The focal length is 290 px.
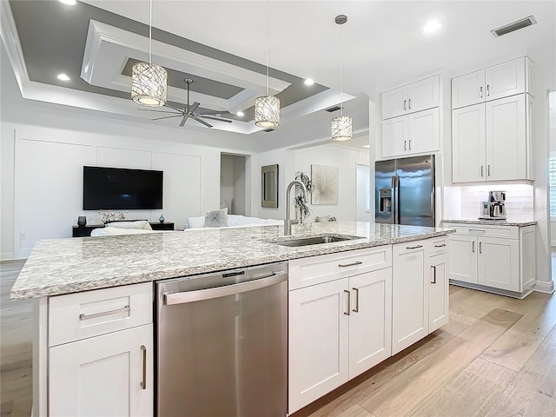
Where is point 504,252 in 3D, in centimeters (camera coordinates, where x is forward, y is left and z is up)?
(336, -260, -50)

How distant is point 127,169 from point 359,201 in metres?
6.56

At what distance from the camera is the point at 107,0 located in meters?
2.44

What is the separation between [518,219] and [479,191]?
22.1 inches

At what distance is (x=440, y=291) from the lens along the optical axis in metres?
2.36

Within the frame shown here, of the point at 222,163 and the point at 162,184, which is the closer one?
the point at 162,184

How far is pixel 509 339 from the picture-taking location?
237 centimetres

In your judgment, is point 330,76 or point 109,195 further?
point 109,195

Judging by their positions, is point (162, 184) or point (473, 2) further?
point (162, 184)

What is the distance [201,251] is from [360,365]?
1.18 m

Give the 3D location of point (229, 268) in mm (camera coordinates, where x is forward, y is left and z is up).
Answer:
(1230, 203, -254)

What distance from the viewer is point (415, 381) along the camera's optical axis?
1.82 m

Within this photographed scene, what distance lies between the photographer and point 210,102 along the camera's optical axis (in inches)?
231

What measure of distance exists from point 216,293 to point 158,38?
3522 mm

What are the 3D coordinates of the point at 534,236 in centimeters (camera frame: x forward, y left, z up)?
(360, -316, -35)

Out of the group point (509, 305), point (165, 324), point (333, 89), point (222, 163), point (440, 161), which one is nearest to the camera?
point (165, 324)

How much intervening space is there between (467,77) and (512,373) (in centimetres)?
351

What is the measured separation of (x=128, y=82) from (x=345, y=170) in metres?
6.09

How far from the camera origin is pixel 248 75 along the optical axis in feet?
14.4

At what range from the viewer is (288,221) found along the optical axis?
7.14ft

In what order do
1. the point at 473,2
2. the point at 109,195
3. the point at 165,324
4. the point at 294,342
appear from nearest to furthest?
1. the point at 165,324
2. the point at 294,342
3. the point at 473,2
4. the point at 109,195

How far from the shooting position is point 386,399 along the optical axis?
5.46ft

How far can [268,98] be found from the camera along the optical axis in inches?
92.4
